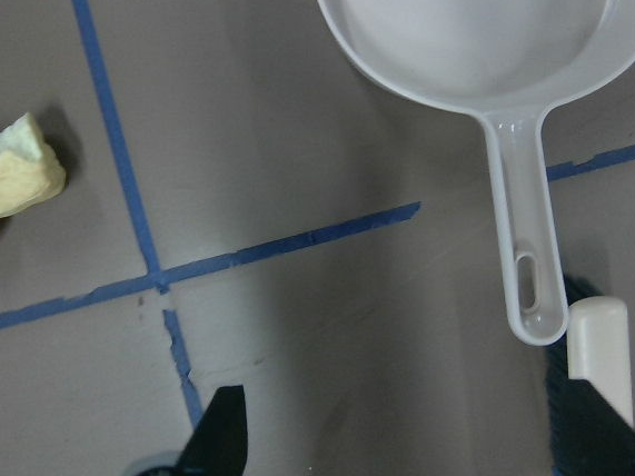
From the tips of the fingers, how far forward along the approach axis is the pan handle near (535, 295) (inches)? Something like 5.0 inches.
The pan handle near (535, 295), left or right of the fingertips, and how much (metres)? 0.084 metres right.
